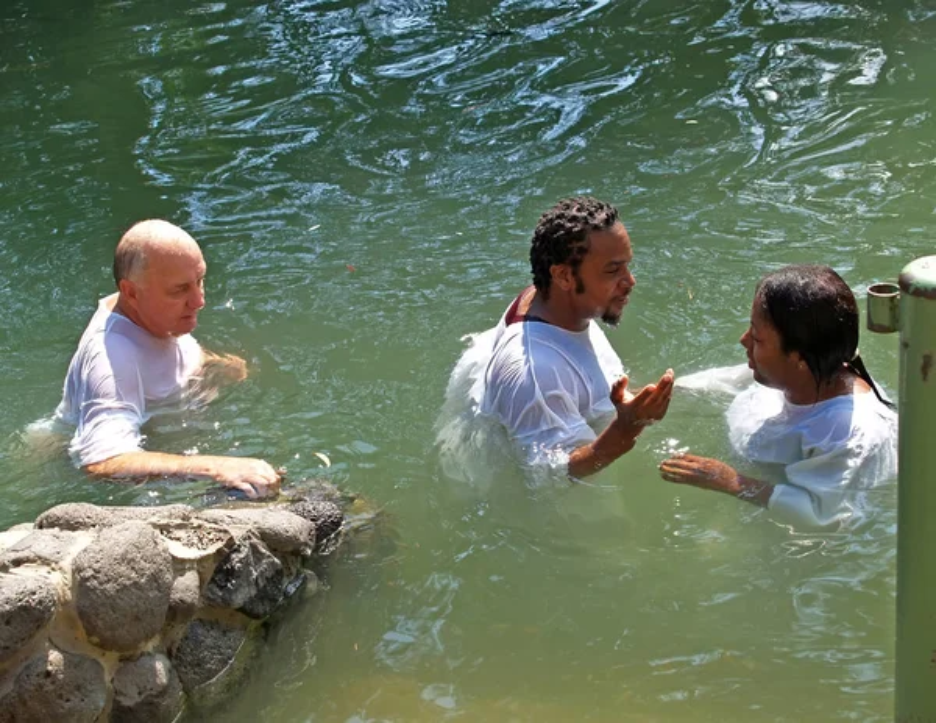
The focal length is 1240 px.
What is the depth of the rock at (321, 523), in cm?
536.3
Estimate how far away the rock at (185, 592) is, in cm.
448.4
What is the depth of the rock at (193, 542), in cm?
466.0
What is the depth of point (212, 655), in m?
4.629
